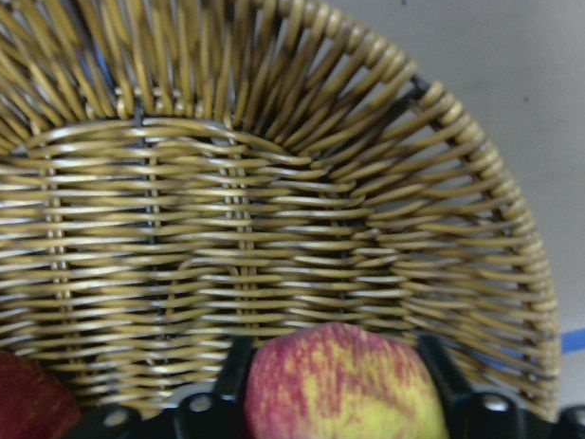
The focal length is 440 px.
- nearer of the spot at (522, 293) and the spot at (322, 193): The spot at (522, 293).
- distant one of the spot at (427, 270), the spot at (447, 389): The spot at (427, 270).
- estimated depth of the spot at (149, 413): 176 mm.
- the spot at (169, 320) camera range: 172 mm.
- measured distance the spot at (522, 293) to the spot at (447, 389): 53 mm.
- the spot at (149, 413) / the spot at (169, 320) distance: 39 mm.
